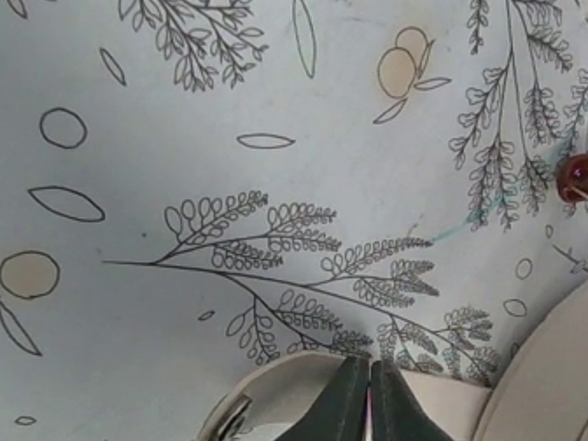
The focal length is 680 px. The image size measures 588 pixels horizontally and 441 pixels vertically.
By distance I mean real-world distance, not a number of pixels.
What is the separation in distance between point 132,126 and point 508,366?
11.8cm

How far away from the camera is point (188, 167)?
115mm

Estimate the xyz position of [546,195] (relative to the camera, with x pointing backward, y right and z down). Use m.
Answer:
(-0.166, 0.063, -0.006)

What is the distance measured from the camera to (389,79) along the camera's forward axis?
0.427ft

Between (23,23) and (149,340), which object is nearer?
(23,23)

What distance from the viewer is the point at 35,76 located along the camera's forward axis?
10.0 centimetres

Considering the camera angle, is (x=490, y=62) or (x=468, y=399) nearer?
(x=490, y=62)

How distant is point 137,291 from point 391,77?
0.198 feet

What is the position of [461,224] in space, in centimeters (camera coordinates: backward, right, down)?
(-15.3, 3.8, 0.1)

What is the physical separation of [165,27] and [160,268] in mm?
38

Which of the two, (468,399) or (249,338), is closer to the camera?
(249,338)

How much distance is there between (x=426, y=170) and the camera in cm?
14.2

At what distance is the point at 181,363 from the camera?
12.6 cm

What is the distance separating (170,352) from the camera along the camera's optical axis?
0.124 meters

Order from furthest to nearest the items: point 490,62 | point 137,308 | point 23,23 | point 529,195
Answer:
point 529,195, point 490,62, point 137,308, point 23,23

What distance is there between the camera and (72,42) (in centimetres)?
10.1

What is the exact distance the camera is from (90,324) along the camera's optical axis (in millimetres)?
114

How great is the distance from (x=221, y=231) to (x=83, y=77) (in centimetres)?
3.4

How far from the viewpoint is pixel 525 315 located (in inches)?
6.98

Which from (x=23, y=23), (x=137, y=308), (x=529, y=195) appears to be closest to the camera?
(x=23, y=23)

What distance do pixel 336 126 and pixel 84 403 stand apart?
66mm

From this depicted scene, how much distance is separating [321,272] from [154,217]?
0.120 ft

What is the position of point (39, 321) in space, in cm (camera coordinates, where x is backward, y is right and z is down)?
(-11.0, -3.9, 1.6)
